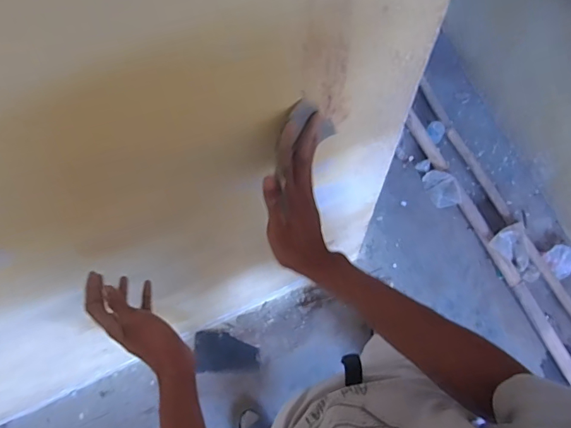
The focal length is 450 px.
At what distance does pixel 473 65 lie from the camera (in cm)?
166.5

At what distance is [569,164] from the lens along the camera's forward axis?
1.48 m

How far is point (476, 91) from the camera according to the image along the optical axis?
67.23 inches

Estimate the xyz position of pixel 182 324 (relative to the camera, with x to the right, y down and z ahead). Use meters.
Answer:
(-0.360, 0.389, 1.608)

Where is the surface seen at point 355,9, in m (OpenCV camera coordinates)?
(0.060, -0.176, 0.384)

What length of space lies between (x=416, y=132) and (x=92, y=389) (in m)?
1.51

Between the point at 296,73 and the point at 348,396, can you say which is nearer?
the point at 296,73

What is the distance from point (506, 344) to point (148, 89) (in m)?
1.49

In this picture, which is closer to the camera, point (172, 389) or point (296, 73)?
point (296, 73)

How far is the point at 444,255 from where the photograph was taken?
5.500 feet

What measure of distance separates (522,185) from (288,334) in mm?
1076

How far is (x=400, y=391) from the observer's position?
55.0 cm

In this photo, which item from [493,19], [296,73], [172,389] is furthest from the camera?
[493,19]

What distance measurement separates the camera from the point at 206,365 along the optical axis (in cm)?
160.4

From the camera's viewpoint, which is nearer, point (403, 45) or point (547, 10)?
point (403, 45)

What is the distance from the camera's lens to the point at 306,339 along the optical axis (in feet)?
5.26

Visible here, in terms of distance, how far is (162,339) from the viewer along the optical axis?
52.5 cm

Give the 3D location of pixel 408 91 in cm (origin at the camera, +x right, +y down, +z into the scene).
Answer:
(16.0, -15.9, 57.4)

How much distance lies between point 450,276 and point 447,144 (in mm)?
513

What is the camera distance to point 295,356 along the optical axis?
1.60m

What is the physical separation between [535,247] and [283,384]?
3.408 feet

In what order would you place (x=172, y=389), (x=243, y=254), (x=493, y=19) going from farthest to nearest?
1. (x=493, y=19)
2. (x=243, y=254)
3. (x=172, y=389)

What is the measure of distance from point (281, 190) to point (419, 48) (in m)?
0.22
